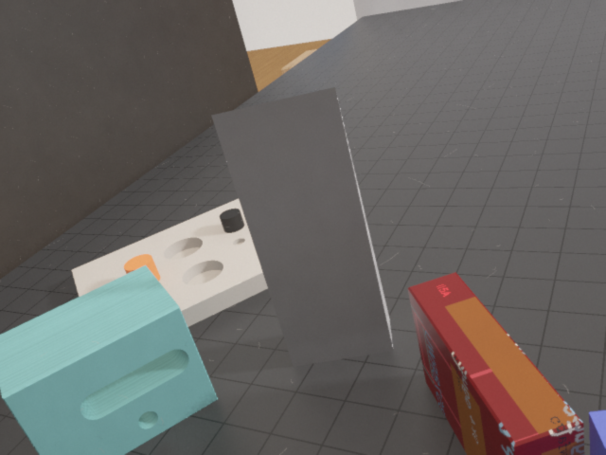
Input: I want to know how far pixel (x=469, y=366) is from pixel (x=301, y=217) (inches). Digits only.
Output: 4.0
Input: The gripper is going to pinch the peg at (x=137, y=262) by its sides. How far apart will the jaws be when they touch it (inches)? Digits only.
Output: 0.8
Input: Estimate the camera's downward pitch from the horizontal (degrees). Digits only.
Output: 27
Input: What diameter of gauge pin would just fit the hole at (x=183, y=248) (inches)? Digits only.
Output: 1.1
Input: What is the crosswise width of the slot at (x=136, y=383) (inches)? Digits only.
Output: 0.6
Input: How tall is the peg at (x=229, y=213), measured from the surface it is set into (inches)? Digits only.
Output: 0.5
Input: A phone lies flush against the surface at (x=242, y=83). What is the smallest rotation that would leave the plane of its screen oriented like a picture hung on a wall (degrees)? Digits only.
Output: 0
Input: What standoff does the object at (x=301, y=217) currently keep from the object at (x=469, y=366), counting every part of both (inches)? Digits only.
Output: 1.1
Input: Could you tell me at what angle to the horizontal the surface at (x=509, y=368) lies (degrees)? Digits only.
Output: 0
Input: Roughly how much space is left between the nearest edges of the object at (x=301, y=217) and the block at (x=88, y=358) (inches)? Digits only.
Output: 1.6
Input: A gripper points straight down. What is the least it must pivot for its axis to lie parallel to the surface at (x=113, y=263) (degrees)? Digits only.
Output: 90
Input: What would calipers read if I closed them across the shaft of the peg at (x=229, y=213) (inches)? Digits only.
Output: 0.6
